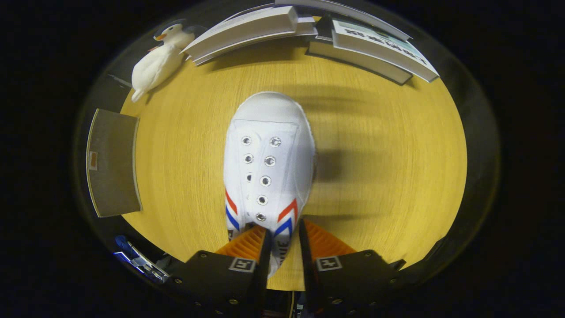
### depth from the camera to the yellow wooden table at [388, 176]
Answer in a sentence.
The camera sees the yellow wooden table at [388, 176] at a depth of 14.1 centimetres.

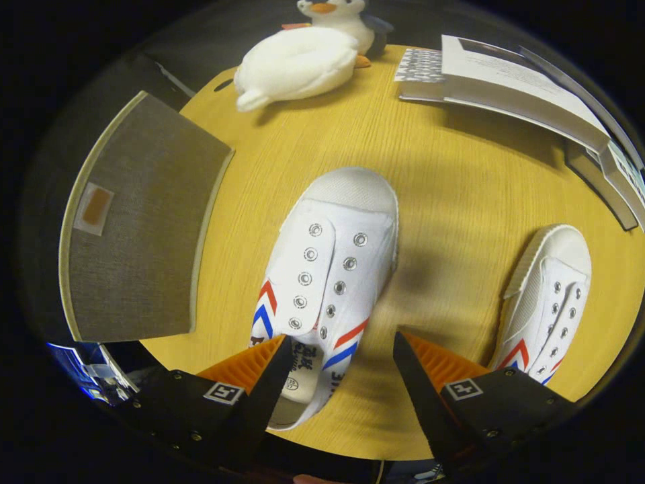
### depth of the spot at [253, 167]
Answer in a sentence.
The camera sees the spot at [253, 167] at a depth of 24.0 centimetres.

